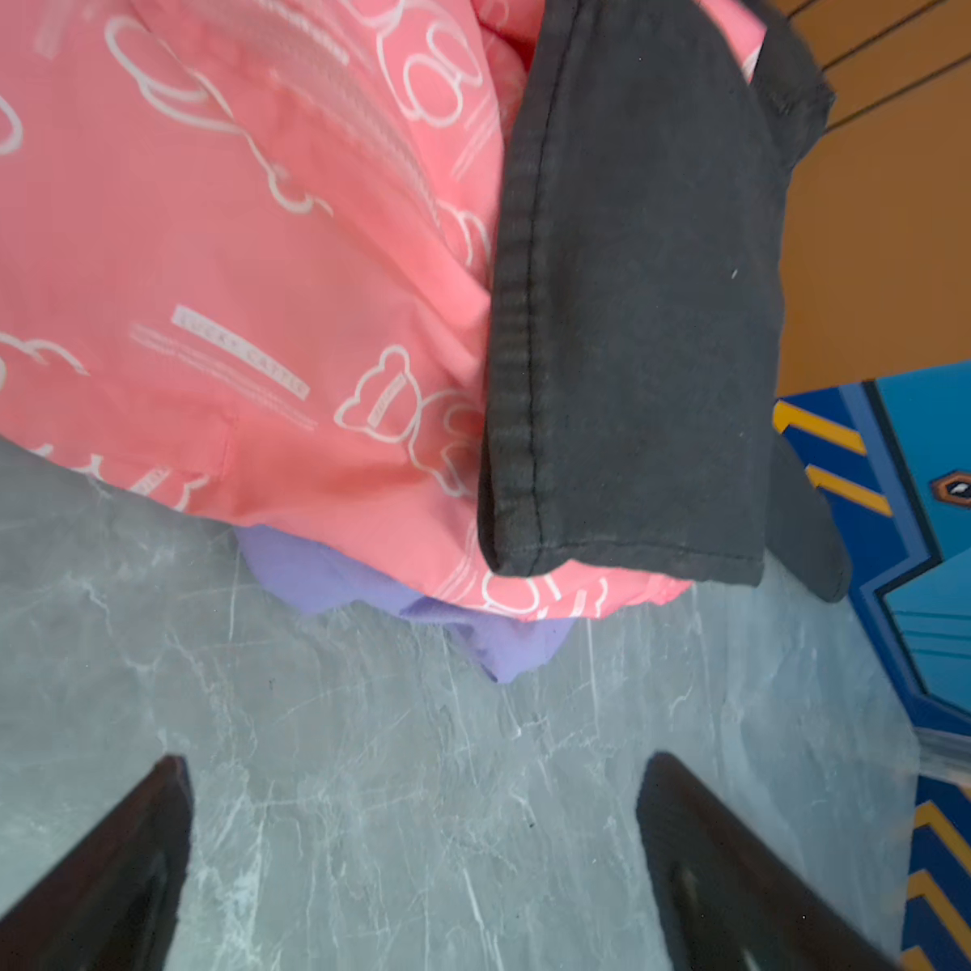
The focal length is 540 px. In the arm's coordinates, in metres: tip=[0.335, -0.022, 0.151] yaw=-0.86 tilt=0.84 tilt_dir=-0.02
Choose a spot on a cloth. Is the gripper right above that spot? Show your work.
Cloth: at (307, 574)
Going straight down, the gripper lands at: (196, 663)
Gap right in the image: about 0.029 m
Gap up in the image: about 0.031 m
Image right, in the arm's axes = (cos(yaw), sin(yaw)) = (cos(-0.86), sin(-0.86)) = (0.652, -0.758)
Image up, in the arm's axes = (-sin(yaw), cos(yaw)) = (0.758, 0.652)
Move = gap right * image right + gap up * image up = 0.029 * (0.652, -0.758) + 0.031 * (0.758, 0.652) = (0.042, -0.002) m
New position = tip + move = (0.335, -0.022) + (0.042, -0.002) = (0.377, -0.024) m
Length of the move = sqrt(0.042^2 + (-0.002)^2) = 0.042 m
Lined up (within 0.02 m)? 0.042 >= 0.02, so no
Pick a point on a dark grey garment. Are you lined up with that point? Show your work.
Dark grey garment: at (653, 153)
Going straight down, the gripper lands at: (196, 663)
Gap right in the image: about 0.122 m
Gap up in the image: about 0.175 m
Image right, in the arm's axes = (cos(yaw), sin(yaw)) = (cos(-0.86), sin(-0.86)) = (0.652, -0.758)
Image up, in the arm's axes = (-sin(yaw), cos(yaw)) = (0.758, 0.652)
Move = gap right * image right + gap up * image up = 0.122 * (0.652, -0.758) + 0.175 * (0.758, 0.652) = (0.212, 0.022) m
New position = tip + move = (0.335, -0.022) + (0.212, 0.022) = (0.547, 0.000) m
Length of the move = sqrt(0.212^2 + 0.022^2) = 0.213 m
Lined up (within 0.02 m)? 0.213 >= 0.02, so no
